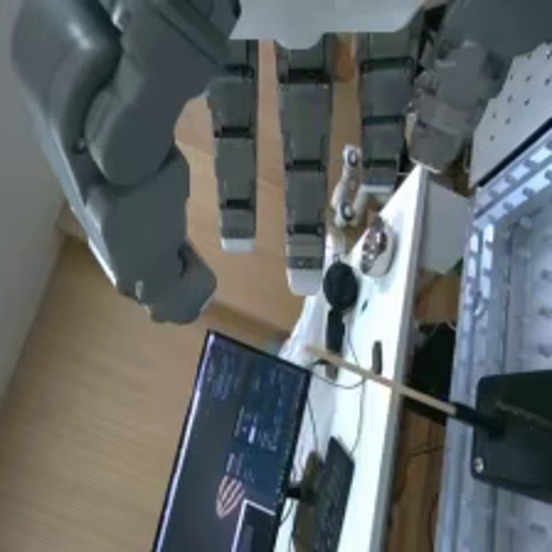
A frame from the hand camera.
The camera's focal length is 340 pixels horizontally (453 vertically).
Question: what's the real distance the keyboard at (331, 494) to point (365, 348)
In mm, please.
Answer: Estimated: 272mm.

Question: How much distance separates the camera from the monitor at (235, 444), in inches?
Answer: It's about 38.0in away.

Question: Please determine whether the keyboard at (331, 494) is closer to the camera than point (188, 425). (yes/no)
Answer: Yes

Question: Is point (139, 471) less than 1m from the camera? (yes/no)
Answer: No

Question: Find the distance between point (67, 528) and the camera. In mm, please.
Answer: Roughly 2331mm from the viewpoint.

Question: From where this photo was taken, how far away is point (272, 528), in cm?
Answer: 92.5cm, roughly.

